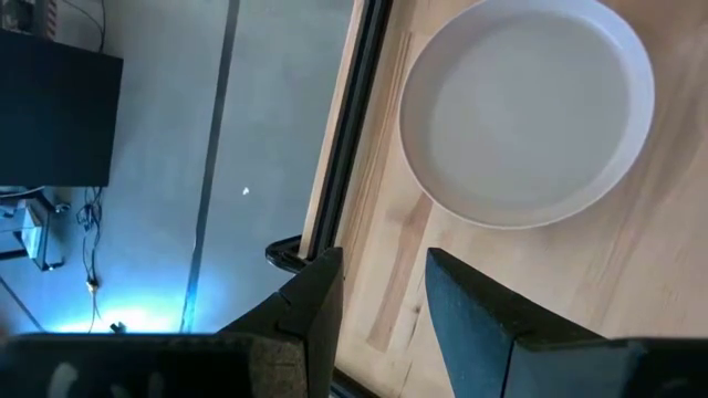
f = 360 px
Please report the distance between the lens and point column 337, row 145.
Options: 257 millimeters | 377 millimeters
377 millimeters
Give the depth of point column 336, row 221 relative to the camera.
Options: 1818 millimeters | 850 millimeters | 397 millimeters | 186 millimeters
397 millimeters
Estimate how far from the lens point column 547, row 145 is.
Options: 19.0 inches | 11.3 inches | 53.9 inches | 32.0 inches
11.3 inches
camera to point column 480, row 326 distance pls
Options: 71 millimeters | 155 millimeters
71 millimeters
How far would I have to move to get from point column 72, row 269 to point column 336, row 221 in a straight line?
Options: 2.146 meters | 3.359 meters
3.359 meters
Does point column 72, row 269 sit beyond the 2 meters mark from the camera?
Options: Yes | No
Yes
